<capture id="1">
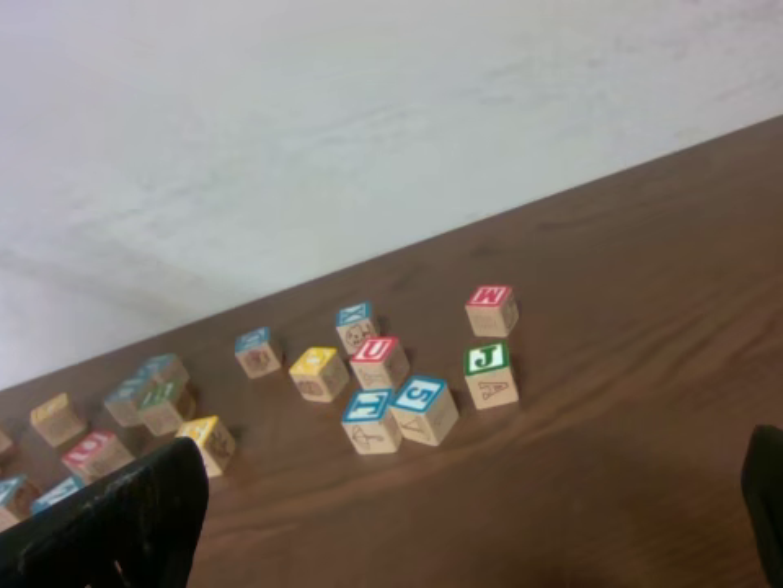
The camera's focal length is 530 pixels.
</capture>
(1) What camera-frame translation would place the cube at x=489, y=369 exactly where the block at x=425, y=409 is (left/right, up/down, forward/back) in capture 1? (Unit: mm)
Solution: left by 41 mm, down by 22 mm, back by 16 mm
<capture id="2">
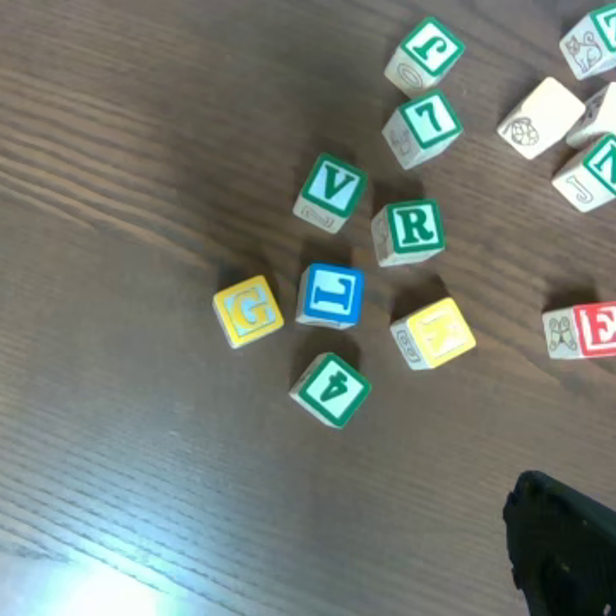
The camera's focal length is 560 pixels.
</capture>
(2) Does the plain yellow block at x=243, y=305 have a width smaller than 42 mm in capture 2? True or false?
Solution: true
